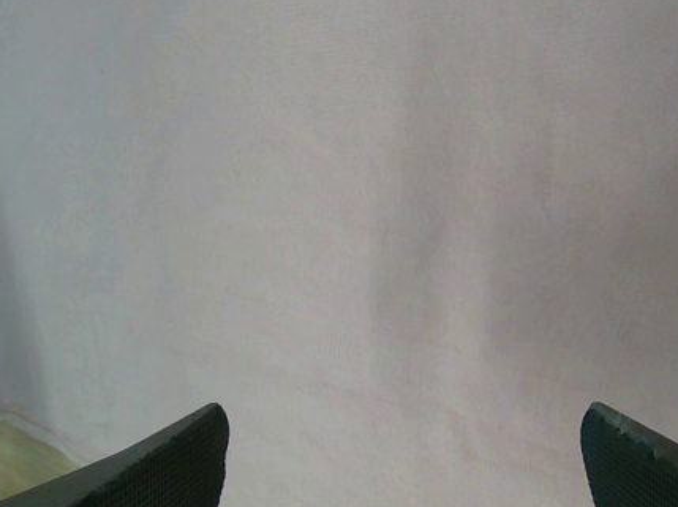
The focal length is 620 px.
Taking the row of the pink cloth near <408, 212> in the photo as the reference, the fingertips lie below it.
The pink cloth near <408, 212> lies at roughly 21.2 centimeters from the camera.
